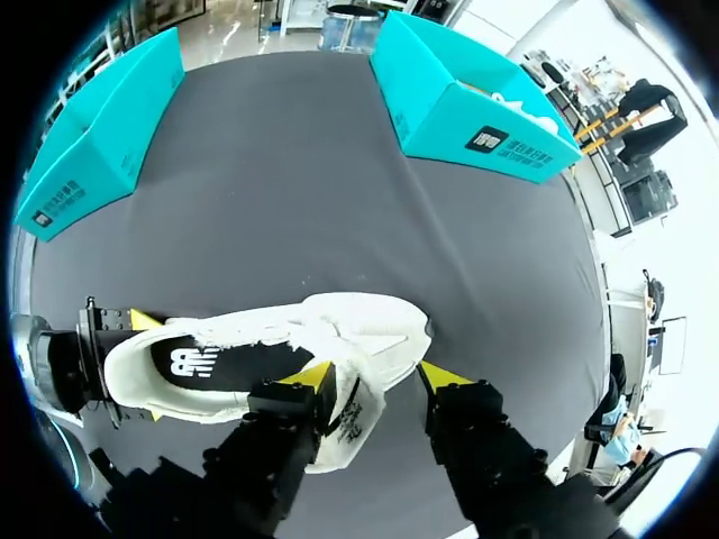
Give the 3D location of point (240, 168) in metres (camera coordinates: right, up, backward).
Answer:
(-0.166, 0.131, -0.230)

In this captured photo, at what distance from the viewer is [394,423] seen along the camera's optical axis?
0.764ft

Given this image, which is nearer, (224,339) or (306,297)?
(224,339)

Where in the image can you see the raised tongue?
(351, 410)

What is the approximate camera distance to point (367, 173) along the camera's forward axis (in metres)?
0.279

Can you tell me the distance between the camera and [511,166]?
1.142ft

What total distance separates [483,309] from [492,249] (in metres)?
0.092

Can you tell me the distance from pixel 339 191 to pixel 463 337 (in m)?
0.235

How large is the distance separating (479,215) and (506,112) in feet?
0.529

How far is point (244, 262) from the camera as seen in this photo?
8.56 inches

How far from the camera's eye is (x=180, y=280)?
0.190 meters

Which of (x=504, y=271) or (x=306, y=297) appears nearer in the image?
(x=306, y=297)

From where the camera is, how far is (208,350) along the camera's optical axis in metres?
0.162

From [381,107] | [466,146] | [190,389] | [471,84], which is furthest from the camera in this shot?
[471,84]

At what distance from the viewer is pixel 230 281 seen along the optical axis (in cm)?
21.0

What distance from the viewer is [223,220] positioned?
21.6 cm

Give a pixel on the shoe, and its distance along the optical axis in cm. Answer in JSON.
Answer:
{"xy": [282, 338], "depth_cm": 18.5}

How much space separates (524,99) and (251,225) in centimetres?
64.4

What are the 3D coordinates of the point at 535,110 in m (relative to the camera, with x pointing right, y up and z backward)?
(0.369, 0.388, -0.355)
